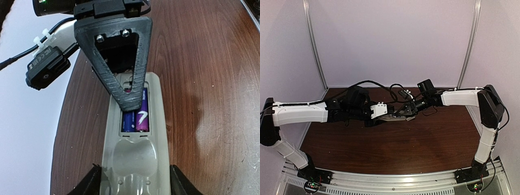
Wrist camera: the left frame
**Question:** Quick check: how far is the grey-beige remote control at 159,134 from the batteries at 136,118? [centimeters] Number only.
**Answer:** 2.2

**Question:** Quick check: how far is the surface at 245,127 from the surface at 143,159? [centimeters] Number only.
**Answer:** 22.3

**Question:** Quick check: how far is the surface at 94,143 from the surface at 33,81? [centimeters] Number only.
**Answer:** 28.0

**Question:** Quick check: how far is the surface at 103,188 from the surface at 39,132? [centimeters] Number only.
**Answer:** 52.5

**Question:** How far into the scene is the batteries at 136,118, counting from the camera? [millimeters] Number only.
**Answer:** 104

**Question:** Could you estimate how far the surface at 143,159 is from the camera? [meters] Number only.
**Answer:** 0.084

